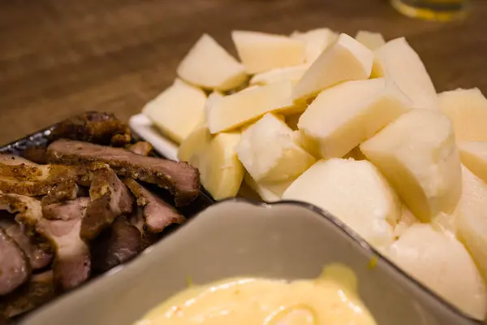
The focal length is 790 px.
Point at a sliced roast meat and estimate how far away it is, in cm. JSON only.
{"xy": [132, 166], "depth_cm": 30.1}
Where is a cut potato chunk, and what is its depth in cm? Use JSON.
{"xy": [351, 197], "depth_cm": 28.2}
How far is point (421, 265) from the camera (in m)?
0.270
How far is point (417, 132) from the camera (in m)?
0.286
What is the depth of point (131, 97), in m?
0.434
